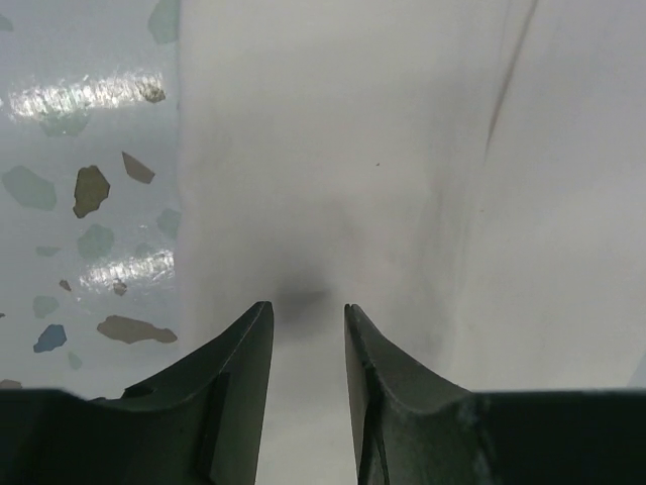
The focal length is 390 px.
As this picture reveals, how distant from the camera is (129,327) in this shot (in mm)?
165

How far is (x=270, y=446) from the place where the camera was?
0.195 metres

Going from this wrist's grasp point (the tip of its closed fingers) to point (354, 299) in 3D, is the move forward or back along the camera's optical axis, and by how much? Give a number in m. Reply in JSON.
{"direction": "forward", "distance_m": 0.029}

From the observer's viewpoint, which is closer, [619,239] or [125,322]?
[125,322]

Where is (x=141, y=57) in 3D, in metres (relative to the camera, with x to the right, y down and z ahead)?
(-0.065, -0.066, 0.136)

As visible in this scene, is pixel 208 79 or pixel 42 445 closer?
pixel 42 445

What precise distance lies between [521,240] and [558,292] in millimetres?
38

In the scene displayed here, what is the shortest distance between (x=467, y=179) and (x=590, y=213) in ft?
0.220

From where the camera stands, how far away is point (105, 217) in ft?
0.492

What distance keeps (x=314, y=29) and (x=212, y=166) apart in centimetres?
6.3

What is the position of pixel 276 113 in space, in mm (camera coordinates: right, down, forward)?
(-20, -50, 148)

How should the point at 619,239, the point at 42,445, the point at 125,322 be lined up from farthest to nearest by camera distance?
the point at 619,239 > the point at 125,322 > the point at 42,445

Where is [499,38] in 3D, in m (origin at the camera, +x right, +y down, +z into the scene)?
(0.067, -0.081, 0.153)

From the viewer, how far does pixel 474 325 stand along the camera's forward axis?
0.631ft

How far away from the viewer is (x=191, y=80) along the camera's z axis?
5.53 inches

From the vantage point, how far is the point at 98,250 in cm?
15.3

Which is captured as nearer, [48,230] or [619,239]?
[48,230]

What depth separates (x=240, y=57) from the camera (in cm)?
14.1

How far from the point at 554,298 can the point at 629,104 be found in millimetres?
93

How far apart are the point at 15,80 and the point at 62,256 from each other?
0.207ft

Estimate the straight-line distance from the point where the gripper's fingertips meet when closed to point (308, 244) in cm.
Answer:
3.1

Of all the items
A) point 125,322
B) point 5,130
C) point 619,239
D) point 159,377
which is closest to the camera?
point 159,377

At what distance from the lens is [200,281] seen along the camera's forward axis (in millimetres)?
163

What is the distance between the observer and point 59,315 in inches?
6.23

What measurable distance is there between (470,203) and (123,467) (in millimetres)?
160

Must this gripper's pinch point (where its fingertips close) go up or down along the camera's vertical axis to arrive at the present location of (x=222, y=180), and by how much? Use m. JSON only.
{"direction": "up", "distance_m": 0.050}

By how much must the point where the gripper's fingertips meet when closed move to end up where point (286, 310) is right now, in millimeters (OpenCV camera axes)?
(-11, 4, 25)
